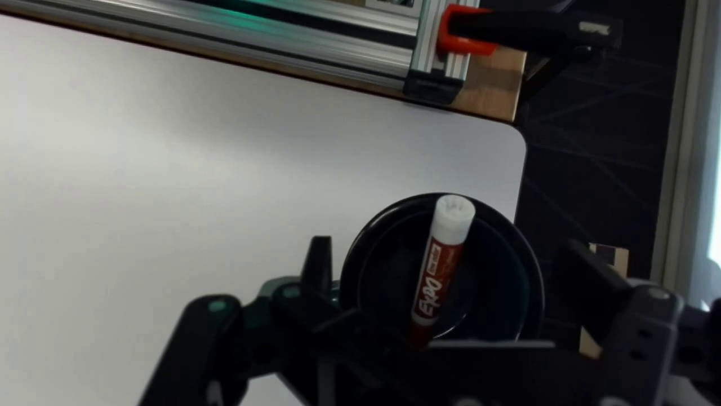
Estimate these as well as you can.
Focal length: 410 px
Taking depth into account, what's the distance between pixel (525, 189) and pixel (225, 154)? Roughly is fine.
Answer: approx. 94 cm
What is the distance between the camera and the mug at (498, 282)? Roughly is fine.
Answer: approx. 24 cm
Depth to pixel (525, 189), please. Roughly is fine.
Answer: approx. 108 cm
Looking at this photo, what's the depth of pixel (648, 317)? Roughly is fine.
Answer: approx. 10 cm
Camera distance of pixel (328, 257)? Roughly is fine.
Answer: approx. 14 cm
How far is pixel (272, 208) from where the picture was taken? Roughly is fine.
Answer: approx. 30 cm
